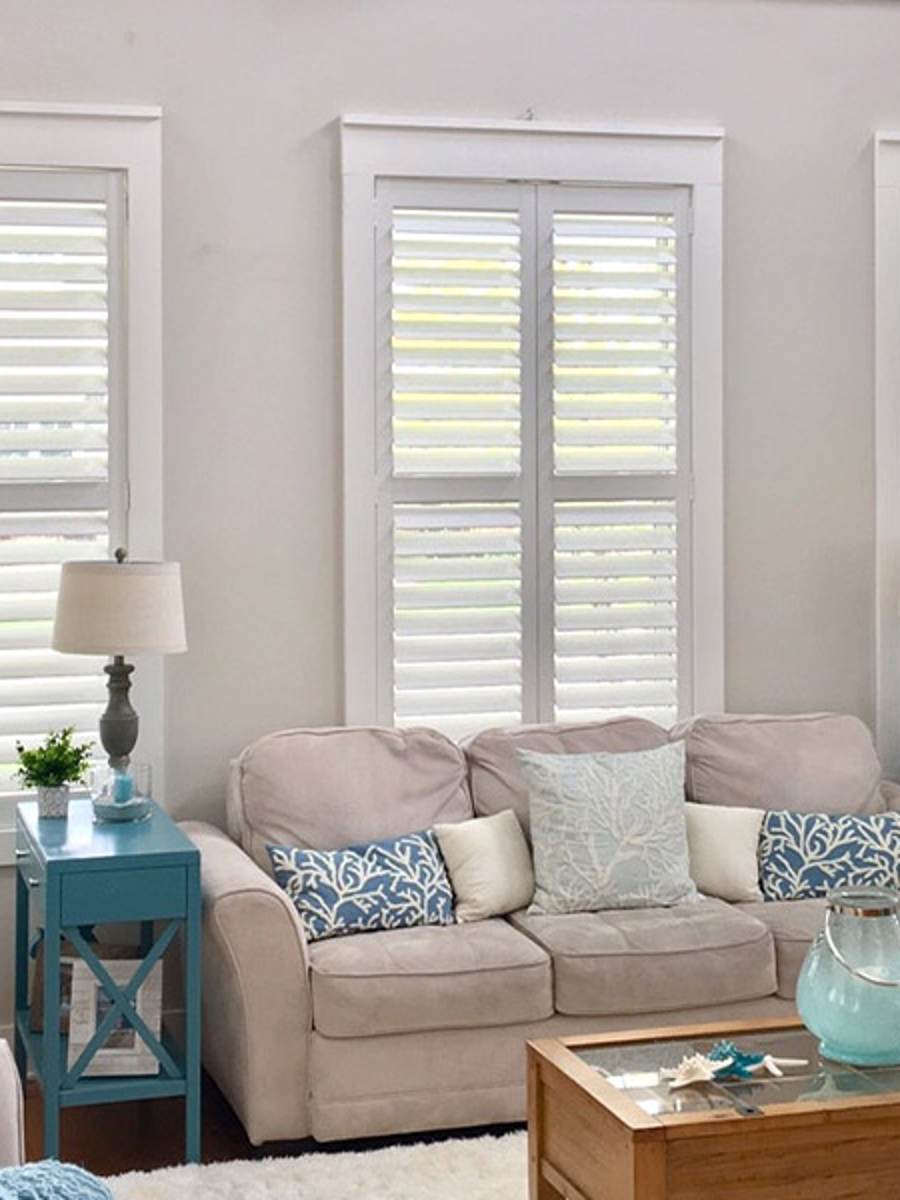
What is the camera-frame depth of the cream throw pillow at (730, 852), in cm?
462.1
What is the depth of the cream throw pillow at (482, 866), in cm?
444.9
